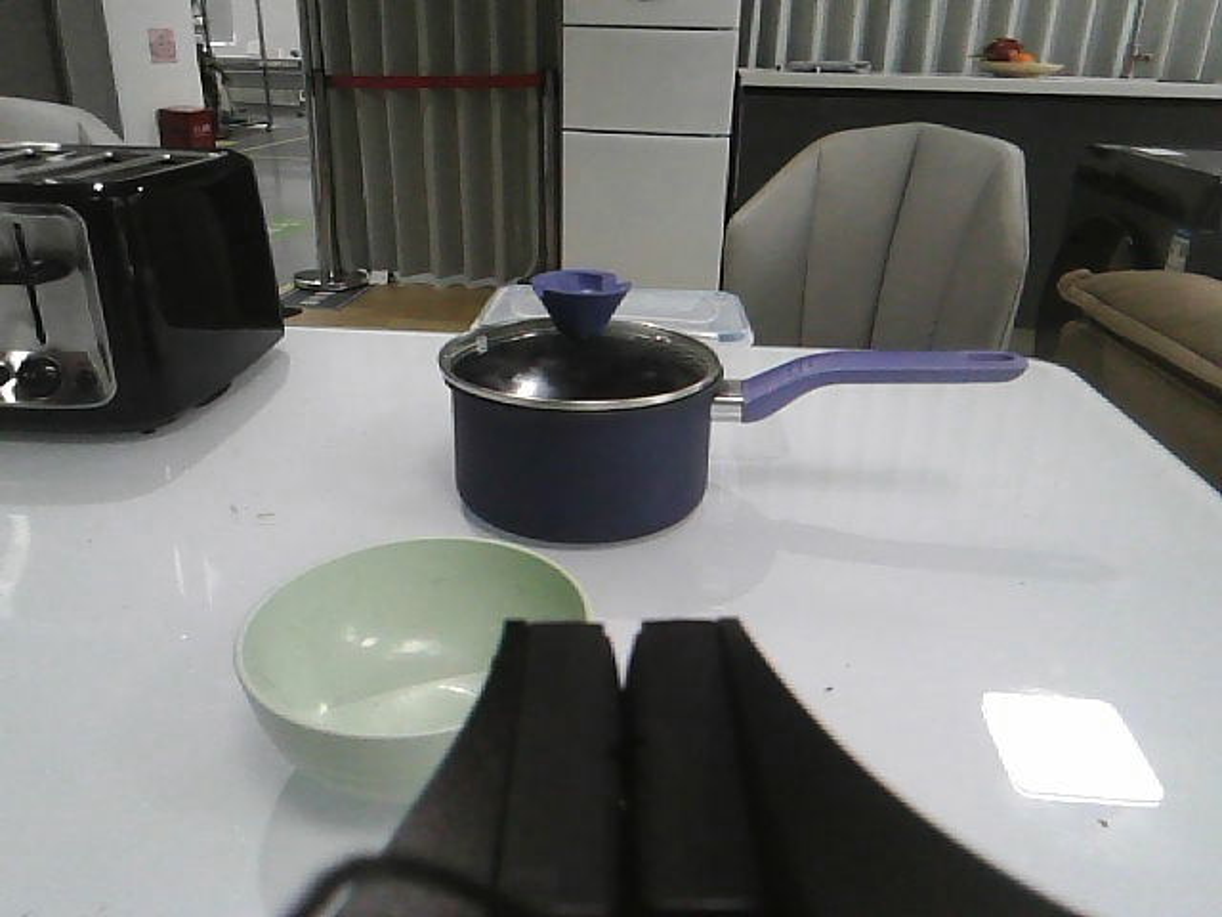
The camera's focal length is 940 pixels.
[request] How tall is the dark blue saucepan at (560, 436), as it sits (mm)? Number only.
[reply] 98
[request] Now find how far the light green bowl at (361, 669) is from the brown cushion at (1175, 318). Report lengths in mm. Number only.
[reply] 1417
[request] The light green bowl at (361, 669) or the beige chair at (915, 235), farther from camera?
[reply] beige chair
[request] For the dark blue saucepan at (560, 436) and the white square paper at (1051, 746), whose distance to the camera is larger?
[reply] dark blue saucepan
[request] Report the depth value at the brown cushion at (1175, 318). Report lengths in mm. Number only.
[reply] 1428
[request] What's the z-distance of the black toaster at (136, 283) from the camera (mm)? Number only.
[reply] 629
